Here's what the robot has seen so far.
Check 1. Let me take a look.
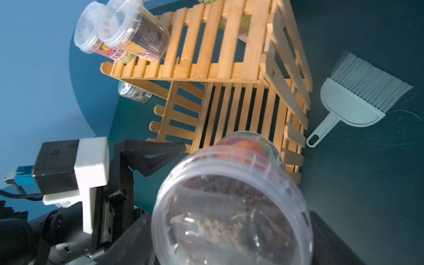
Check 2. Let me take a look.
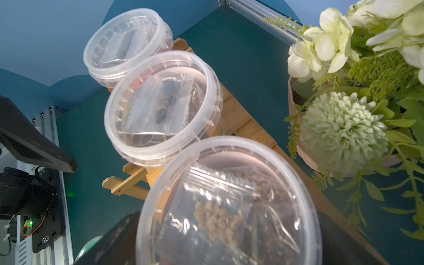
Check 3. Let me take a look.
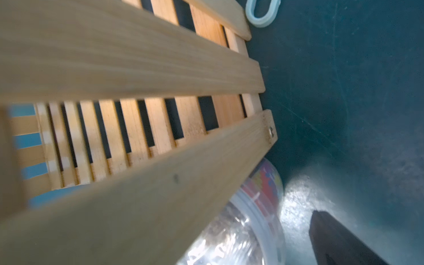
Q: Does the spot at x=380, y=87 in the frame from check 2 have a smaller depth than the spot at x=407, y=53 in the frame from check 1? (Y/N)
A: Y
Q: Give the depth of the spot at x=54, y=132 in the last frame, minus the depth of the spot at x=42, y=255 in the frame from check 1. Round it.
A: 5 centimetres
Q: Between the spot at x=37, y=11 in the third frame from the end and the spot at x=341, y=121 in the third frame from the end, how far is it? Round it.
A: about 91 centimetres
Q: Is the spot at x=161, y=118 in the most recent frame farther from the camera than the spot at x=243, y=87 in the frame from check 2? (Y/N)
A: N
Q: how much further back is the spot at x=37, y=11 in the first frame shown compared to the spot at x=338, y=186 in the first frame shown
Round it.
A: about 24 centimetres
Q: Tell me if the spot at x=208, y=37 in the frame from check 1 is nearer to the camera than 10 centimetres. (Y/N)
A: N
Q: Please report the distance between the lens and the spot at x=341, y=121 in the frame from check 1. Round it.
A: about 38 centimetres
